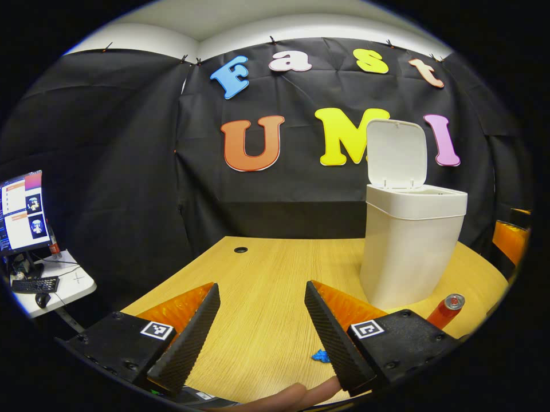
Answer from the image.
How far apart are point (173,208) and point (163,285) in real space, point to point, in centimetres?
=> 52.1 cm.
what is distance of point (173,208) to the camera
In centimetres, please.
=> 79.4 cm.
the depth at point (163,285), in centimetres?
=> 36.9 cm.
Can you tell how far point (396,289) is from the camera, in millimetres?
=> 250 mm.
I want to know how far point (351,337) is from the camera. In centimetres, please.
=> 6.3 cm.
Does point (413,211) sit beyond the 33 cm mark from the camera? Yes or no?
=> No.
